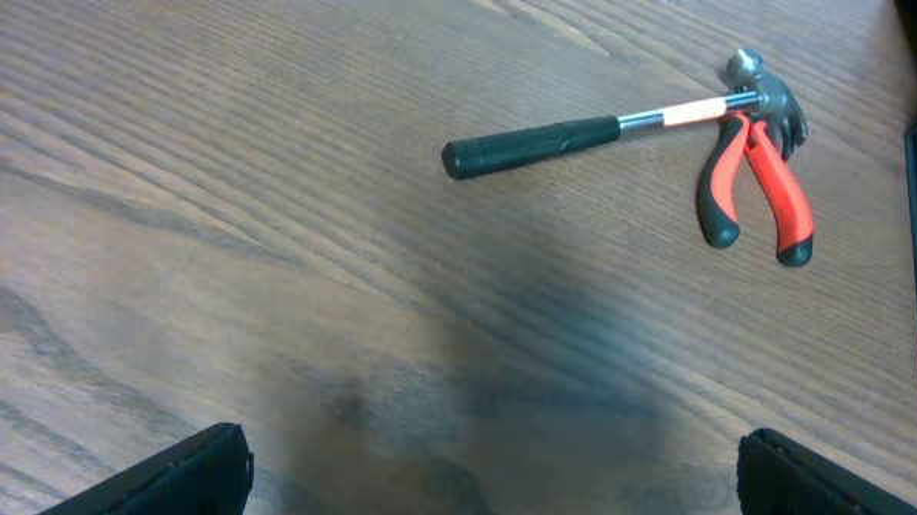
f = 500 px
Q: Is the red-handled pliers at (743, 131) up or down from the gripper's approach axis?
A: up
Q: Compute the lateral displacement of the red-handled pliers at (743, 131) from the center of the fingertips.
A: 0.122m to the right
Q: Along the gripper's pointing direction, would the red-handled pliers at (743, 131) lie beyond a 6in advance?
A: yes
